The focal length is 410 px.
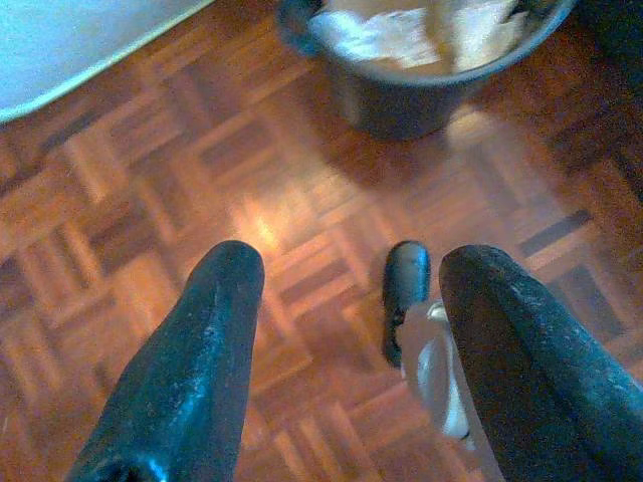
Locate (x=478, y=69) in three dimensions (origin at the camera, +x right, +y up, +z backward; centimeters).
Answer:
(15.1, 16.2, -38.0)

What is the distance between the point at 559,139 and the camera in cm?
62.8

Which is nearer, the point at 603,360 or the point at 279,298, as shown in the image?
the point at 603,360

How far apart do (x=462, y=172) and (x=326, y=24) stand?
0.311 meters

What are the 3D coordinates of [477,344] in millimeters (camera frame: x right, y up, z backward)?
(33, -22, -85)

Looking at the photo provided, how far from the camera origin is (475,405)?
87 millimetres

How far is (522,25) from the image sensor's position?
1.351ft

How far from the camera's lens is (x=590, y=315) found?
614mm

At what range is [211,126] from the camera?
2.232ft

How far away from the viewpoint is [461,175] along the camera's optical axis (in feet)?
2.096

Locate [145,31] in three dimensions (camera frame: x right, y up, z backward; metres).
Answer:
(-0.301, 0.360, -0.693)

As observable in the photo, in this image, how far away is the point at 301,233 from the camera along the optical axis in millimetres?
660

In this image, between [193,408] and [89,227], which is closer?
[193,408]

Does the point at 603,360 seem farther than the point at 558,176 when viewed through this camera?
No

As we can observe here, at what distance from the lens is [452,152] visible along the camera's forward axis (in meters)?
0.641

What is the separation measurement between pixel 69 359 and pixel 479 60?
29.97 inches

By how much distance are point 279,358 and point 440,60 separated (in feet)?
1.605

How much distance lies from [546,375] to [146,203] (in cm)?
70.9

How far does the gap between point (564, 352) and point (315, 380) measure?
620mm

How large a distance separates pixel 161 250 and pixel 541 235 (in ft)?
2.012

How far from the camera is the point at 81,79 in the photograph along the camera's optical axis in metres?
0.700
